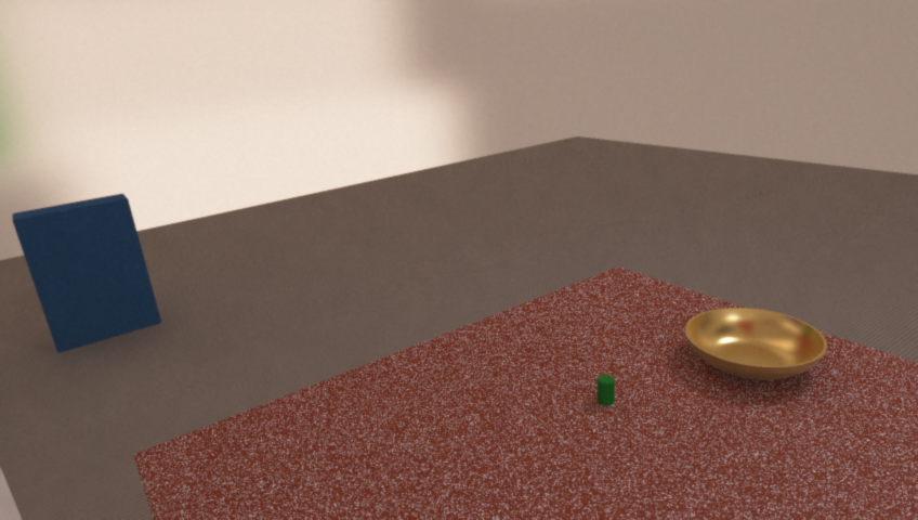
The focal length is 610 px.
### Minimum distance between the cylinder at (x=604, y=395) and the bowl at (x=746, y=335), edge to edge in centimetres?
10.2 centimeters

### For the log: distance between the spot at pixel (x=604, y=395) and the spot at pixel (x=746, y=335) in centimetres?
21.8 centimeters

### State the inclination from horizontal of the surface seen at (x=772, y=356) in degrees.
0°

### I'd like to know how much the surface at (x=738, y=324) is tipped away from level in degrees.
49°

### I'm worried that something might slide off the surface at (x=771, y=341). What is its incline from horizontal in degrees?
31°

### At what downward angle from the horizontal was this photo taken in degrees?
20°

